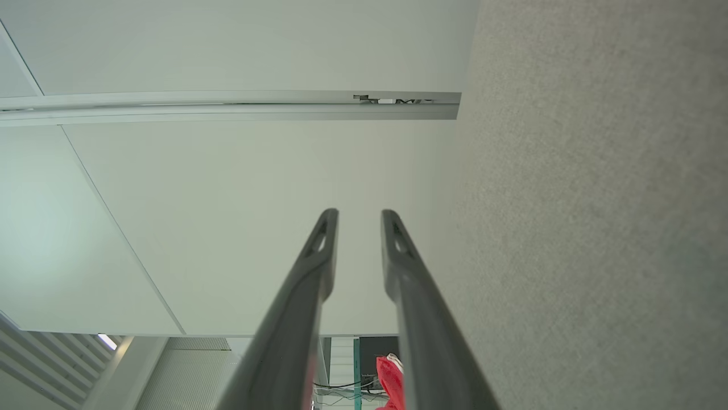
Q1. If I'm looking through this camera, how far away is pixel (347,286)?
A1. 102.3 centimeters

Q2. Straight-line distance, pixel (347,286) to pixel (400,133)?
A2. 60.6 centimeters

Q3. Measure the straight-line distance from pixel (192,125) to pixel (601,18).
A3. 75.8 centimeters

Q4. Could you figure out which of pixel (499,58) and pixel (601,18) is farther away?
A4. pixel (499,58)

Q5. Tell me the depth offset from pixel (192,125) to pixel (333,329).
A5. 52.0 centimeters

